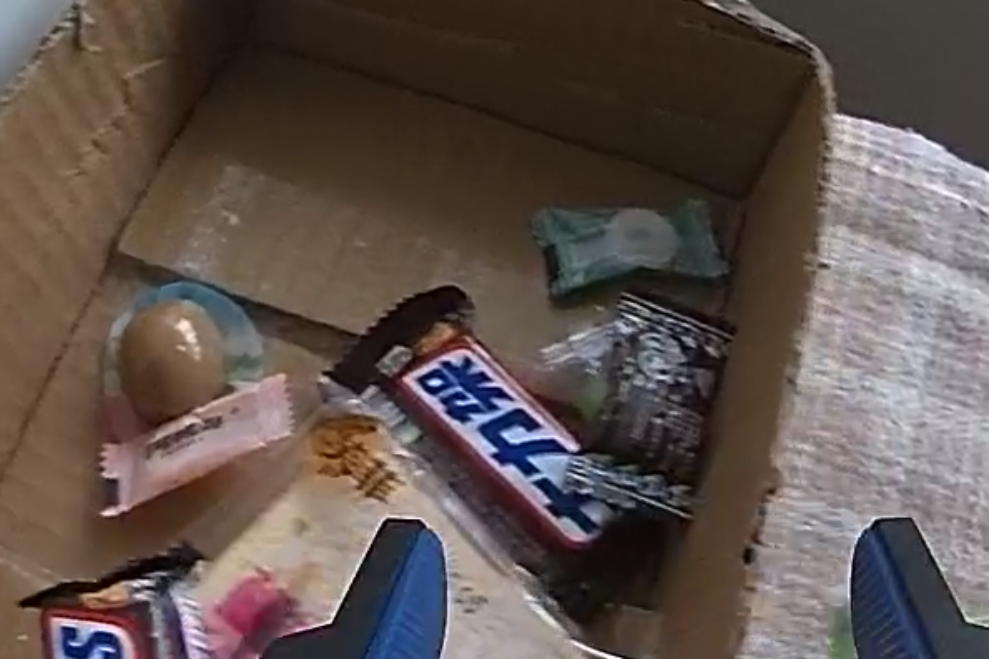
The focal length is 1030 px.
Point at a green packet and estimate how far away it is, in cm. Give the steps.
Position in the image: (629, 248)
Endpoints: (542, 256), (718, 234)
Size in the image = sqrt((718 - 542)**2 + (256 - 234)**2) = 177 px
Physical size ~ 4.7 cm
Depth = focal length * physical size / size in the image = 1030 * 4.7 / 177 = 27.4 cm
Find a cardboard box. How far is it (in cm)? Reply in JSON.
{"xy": [787, 340], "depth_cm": 20.3}
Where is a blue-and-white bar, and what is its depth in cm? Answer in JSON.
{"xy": [504, 448], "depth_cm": 21.4}
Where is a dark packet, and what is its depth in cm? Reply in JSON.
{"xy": [654, 373], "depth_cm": 22.3}
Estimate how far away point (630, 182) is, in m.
0.279
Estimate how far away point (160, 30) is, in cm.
23.5
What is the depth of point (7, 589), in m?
0.190
